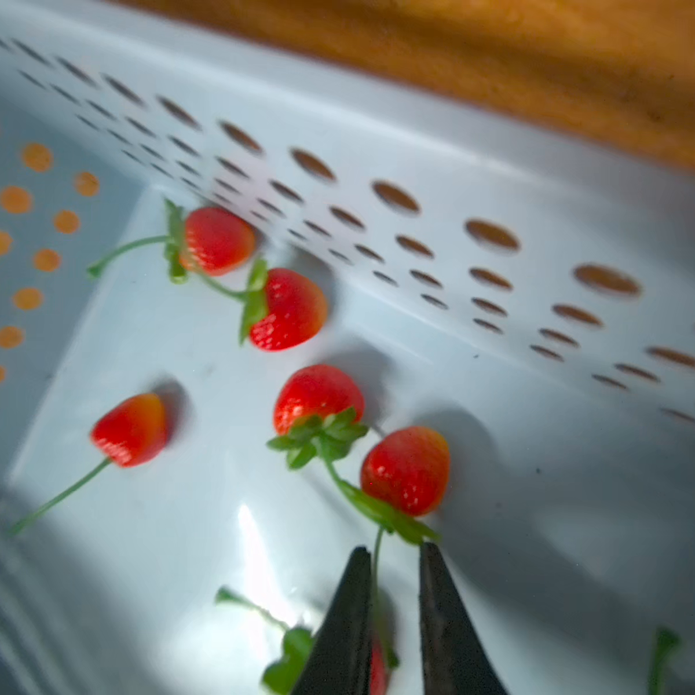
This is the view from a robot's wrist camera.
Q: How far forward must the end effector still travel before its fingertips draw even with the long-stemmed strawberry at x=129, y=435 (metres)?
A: 0.039 m.
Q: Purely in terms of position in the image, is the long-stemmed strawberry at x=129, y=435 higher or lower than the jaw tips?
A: Higher.
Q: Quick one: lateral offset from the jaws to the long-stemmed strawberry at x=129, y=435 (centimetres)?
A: 8.4 cm left.
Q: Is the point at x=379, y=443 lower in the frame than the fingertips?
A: No.
